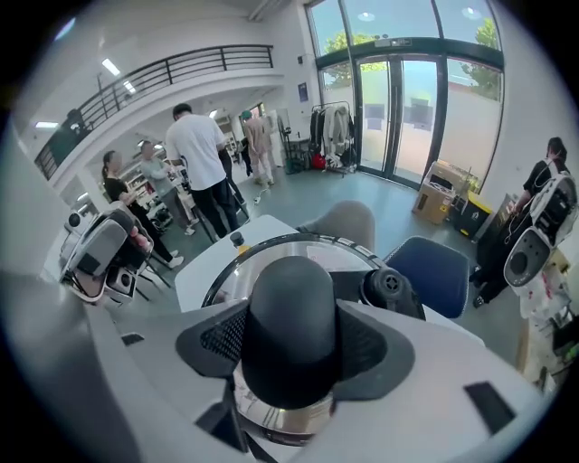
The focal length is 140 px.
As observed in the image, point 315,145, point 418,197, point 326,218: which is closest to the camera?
point 326,218

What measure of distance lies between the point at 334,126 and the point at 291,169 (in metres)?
1.824

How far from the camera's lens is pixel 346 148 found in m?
2.973

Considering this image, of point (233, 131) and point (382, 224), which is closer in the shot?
point (382, 224)

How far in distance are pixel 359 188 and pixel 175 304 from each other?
380.5 centimetres

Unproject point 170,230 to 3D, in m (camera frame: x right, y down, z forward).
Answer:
(-2.980, -0.099, 2.683)

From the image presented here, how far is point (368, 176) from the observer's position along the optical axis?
122.69 inches

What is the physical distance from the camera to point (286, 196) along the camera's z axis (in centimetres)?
287.9

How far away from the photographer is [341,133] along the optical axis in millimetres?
2597

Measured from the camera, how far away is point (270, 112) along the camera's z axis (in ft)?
12.240

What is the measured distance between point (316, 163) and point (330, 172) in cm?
57.5

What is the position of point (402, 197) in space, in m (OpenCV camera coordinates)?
(2.202, -0.741, 2.292)

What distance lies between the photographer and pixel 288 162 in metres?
4.112

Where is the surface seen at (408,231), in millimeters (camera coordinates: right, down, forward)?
(1710, -34, 1681)

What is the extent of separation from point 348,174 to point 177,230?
14.560 ft

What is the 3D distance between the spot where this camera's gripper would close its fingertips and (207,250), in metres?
0.793

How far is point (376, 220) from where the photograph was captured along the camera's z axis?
1963 millimetres

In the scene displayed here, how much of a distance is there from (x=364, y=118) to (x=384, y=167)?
1285mm

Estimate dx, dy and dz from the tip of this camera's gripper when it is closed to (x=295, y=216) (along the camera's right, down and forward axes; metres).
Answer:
(0.048, -0.353, 2.212)

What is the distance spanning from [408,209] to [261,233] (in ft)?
8.620

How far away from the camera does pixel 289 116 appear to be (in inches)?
145.72

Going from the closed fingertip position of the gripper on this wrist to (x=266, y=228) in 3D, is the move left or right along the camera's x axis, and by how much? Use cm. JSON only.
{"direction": "left", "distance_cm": 15.0}

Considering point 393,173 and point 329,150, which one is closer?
point 393,173

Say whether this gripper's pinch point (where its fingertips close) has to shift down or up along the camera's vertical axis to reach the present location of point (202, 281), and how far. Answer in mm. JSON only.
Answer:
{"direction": "down", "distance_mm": 178}

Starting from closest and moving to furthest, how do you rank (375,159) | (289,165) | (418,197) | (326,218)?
(326,218) → (418,197) → (375,159) → (289,165)

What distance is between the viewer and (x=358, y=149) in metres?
3.046

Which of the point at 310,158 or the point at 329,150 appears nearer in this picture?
the point at 329,150
